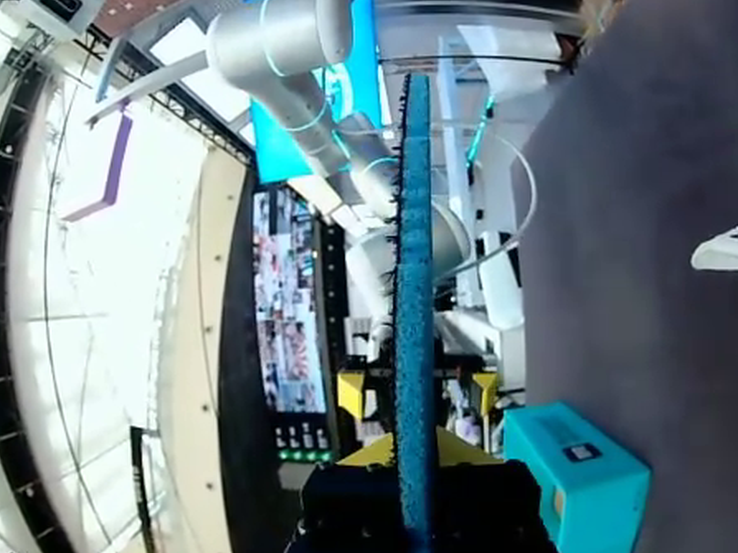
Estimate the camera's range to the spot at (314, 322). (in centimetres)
That's 677.0 centimetres.
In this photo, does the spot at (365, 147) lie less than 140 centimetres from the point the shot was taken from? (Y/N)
Y.
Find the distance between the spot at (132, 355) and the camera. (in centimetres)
Maybe 429.0 centimetres.
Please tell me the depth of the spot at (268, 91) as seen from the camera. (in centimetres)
Somewhere near 43.6 centimetres.
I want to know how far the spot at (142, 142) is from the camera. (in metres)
Roughly 4.049 metres from the viewpoint.
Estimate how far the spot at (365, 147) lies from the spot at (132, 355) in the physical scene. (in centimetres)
Somewhere around 527.9 centimetres.
